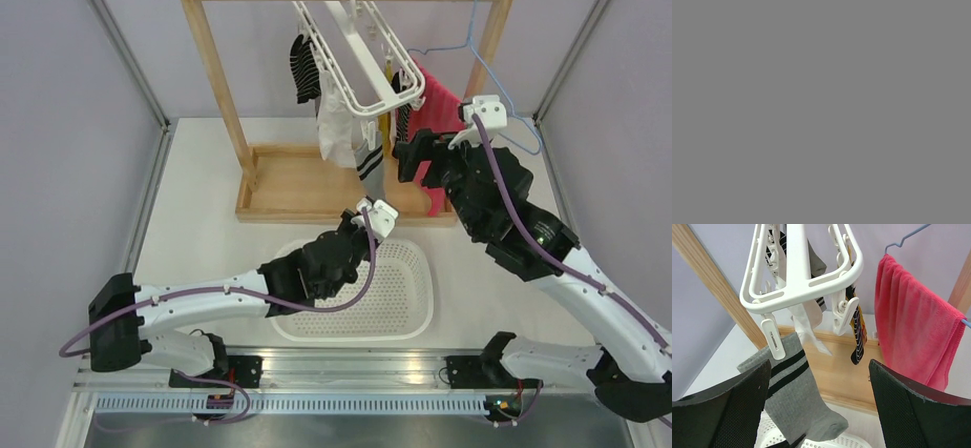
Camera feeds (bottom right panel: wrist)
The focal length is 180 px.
<question>How much approach distance remains between the fingertips and the small white dangling clip at pixel (774, 338)?
Options: 0.078 m | 0.037 m</question>
<answer>0.037 m</answer>
<question>How far do I shift left or right to line up with the small white dangling clip at pixel (774, 338)?
Options: 0.045 m to the right | 0.045 m to the left</question>
<answer>0.045 m to the left</answer>
